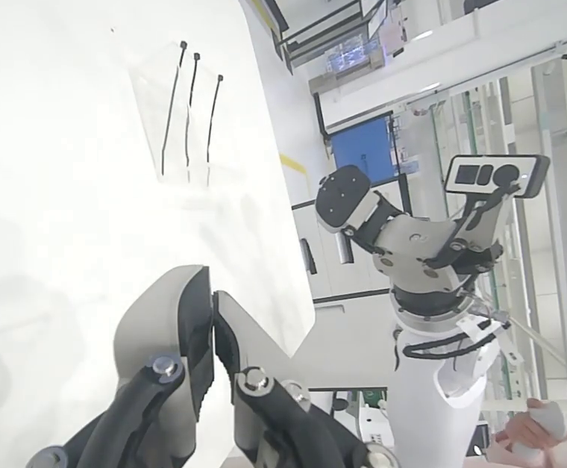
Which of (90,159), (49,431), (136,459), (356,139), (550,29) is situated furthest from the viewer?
(356,139)

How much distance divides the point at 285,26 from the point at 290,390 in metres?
3.955

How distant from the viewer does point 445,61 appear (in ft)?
11.412

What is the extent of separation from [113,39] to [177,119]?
0.093 meters

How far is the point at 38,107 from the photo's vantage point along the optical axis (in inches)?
6.61

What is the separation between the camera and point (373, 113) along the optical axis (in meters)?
3.784

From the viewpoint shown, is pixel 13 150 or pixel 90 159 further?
pixel 90 159

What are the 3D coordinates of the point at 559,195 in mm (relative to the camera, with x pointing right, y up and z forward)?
(2540, 318, 4077)

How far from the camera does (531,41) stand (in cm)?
322.2

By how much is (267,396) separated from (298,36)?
158.82 inches

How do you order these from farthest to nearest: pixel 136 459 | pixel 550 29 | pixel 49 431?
1. pixel 550 29
2. pixel 49 431
3. pixel 136 459

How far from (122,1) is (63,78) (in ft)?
0.401

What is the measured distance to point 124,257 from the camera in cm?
21.8

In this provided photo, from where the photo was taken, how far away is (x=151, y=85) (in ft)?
0.960

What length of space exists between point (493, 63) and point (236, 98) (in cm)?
342.9

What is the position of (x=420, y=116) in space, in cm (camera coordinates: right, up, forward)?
(128.0, 114.4, 399.8)

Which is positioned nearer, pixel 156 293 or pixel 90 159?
pixel 156 293

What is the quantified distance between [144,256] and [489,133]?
14.782 ft

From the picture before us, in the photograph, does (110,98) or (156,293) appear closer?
(156,293)

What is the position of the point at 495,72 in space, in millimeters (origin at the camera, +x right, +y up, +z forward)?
(1590, 1257, 3358)

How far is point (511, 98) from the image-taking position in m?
4.022

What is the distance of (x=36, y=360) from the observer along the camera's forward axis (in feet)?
0.449

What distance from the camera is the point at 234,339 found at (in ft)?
0.327
